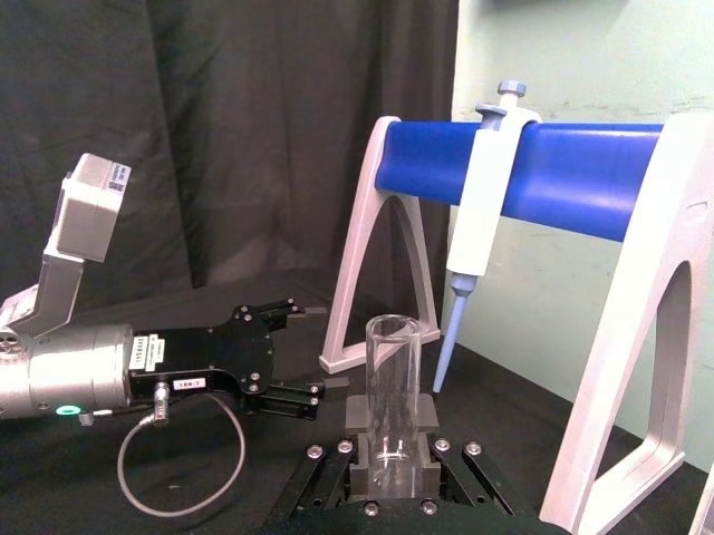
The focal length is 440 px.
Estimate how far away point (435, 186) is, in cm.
38.2
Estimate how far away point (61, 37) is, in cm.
53.4
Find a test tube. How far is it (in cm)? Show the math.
Position in the image: (391, 429)
Edge pixels: (367, 406), (416, 406)
Size in pixels = 416 - 367 = 49 px
Real size ~ 1.6 cm
Distance = focal length * real size / size in pixels = 440 * 1.6 / 49 = 14.4 cm
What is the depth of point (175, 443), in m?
0.38
